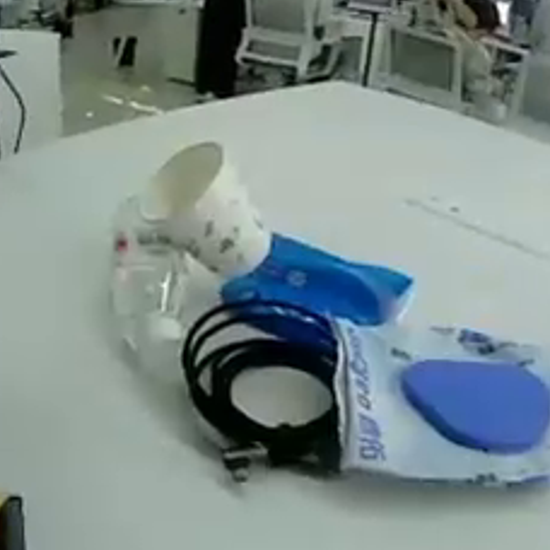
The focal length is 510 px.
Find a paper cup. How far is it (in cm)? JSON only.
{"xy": [196, 199], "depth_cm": 32.8}
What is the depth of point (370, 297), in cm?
37.4
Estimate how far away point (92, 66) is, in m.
4.571
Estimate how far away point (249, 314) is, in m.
0.366
